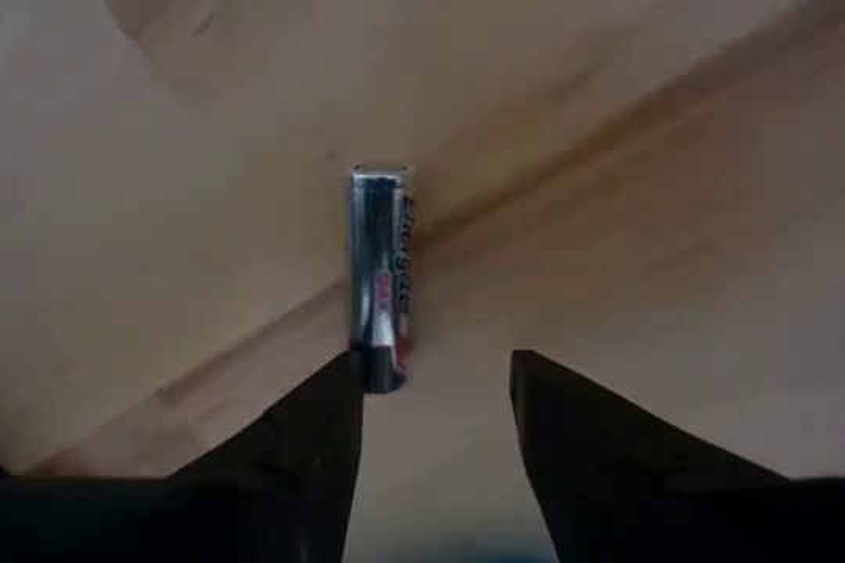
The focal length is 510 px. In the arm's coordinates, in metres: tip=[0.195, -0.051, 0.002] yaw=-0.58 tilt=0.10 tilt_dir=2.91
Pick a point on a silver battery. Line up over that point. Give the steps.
Silver battery: at (381, 274)
Where the gripper would land: (438, 349)
Error right in the image ≈ -0.013 m
Error up in the image ≈ 0.023 m
Image right, in the arm's axes = (cos(yaw), sin(yaw)) = (cos(-0.58), sin(-0.58)) = (0.836, -0.548)
Image up, in the arm's axes = (-sin(yaw), cos(yaw)) = (0.548, 0.836)
Move = error right × image right + error up × image up = -0.013 × (0.836, -0.548) + 0.023 × (0.548, 0.836) = (0.002, 0.026) m
Target = tip + move = (0.195, -0.051) + (0.002, 0.026) = (0.197, -0.025) m
Distance to move = √(0.002² + 0.026²) = 0.026 m
Already lined up (within 0.02 m)? 0.026 ≥ 0.02, so no
